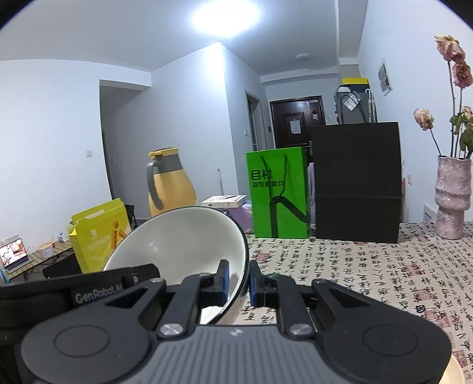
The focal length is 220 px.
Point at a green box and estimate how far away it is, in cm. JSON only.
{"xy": [276, 172], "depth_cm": 65.2}
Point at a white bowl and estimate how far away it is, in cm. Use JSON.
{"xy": [188, 240], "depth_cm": 17.8}
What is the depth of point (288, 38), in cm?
258.5
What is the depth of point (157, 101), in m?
3.225
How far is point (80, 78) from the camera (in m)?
1.992
